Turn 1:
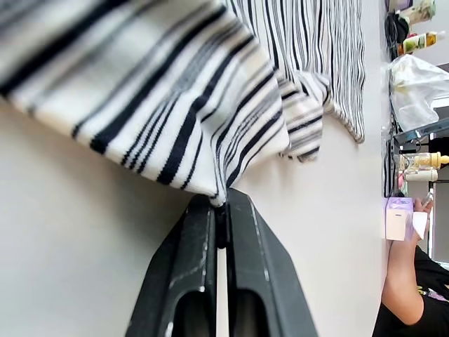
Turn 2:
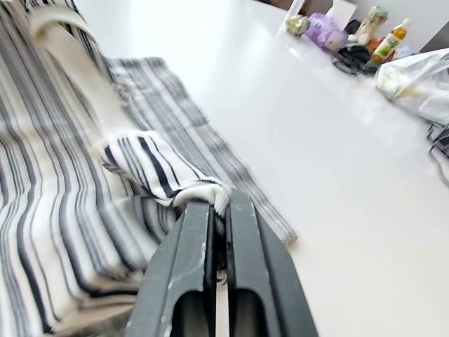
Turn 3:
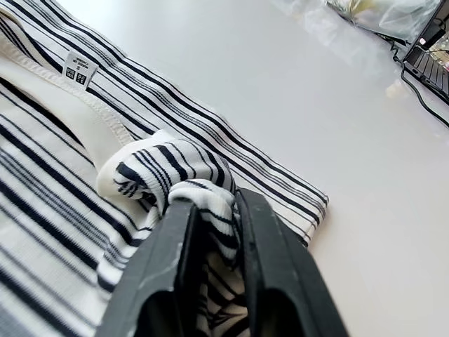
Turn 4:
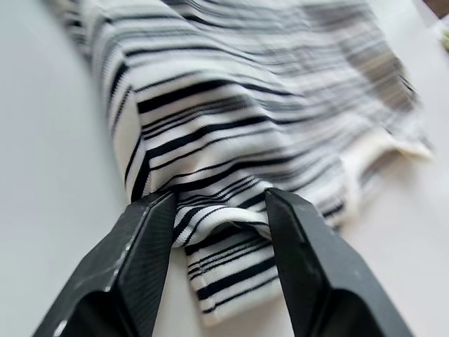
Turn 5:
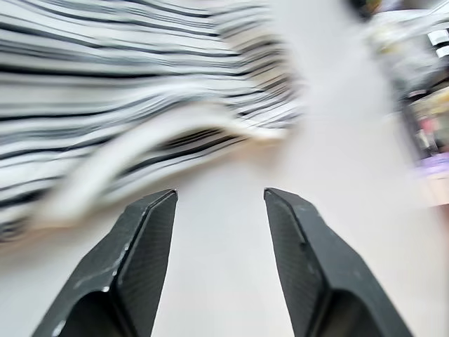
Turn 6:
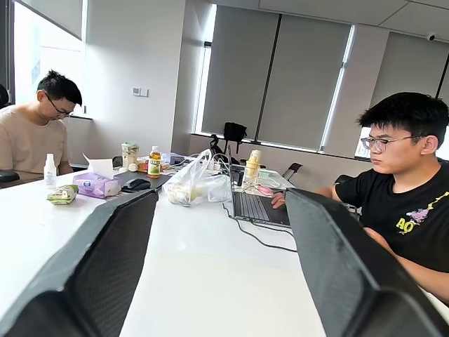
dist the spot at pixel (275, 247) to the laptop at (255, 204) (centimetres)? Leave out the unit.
32.6
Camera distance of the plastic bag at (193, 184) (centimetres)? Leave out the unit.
78.1
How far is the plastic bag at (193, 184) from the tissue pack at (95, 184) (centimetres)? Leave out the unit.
32.1
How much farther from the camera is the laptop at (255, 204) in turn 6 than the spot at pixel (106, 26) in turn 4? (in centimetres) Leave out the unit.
81.3
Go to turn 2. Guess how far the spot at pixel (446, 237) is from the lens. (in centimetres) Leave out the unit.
35.1
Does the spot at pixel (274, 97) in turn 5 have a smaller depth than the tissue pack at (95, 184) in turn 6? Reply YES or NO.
YES
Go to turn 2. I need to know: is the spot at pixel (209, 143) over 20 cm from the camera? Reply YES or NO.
YES
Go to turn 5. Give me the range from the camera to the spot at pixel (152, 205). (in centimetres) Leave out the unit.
7.5
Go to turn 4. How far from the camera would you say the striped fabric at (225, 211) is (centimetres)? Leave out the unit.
9.2
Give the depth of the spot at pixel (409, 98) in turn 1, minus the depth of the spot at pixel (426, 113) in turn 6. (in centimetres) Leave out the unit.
15.5
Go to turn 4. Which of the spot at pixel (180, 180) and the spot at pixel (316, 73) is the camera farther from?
spot at pixel (316, 73)
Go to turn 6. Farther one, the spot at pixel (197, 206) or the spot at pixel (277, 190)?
spot at pixel (277, 190)
